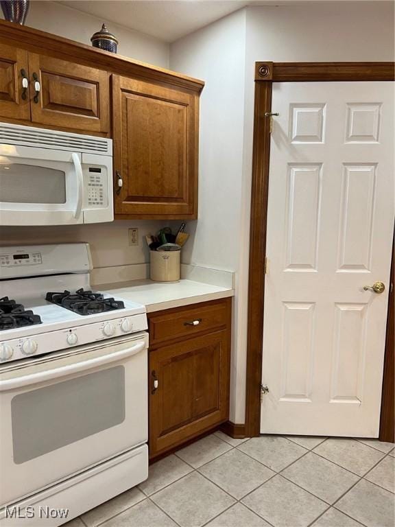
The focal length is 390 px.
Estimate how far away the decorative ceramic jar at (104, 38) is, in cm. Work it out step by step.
Edges: (98, 31), (116, 53)
True span ~ 15.1 cm
Apparent span = sqrt((116 - 98)**2 + (53 - 31)**2) = 28 px
Distance = focal length * true span / apparent span = 390 * 15.1 / 28 = 210.3 cm
